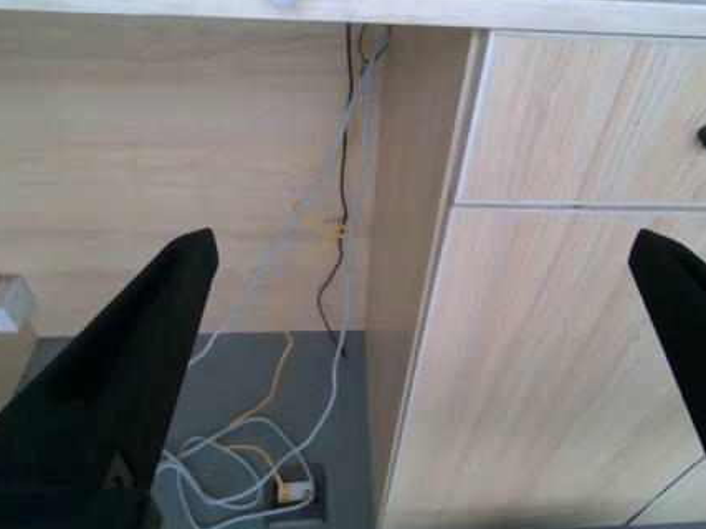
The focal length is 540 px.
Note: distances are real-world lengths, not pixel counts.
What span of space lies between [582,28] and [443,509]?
69.8 cm

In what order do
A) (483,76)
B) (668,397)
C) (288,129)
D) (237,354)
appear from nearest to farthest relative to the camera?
(483,76) → (668,397) → (288,129) → (237,354)

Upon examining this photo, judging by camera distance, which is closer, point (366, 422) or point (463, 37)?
point (463, 37)

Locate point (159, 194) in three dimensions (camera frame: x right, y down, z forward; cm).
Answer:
(-33.1, -12.0, 98.4)

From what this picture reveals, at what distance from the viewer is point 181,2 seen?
0.944ft

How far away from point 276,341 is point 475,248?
0.87 metres

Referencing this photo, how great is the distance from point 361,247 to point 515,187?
2.271ft

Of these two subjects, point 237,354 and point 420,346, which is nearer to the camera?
point 420,346

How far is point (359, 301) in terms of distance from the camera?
1.17 metres

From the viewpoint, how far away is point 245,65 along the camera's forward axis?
813 millimetres

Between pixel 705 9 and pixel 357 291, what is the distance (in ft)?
2.96

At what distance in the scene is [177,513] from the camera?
1021 mm

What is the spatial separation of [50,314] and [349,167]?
722mm

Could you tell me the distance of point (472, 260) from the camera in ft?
1.41

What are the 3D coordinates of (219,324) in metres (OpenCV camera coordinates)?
(-0.290, 0.135, 1.239)

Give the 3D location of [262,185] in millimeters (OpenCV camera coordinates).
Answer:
(-154, -133, 971)

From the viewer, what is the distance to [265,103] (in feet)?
2.81

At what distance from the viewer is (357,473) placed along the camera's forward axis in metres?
1.05

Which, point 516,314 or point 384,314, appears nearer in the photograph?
point 516,314

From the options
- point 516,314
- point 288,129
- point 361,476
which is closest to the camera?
point 516,314

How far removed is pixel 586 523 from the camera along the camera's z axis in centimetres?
86.2

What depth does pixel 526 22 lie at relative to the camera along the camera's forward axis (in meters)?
0.29

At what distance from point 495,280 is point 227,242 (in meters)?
0.72
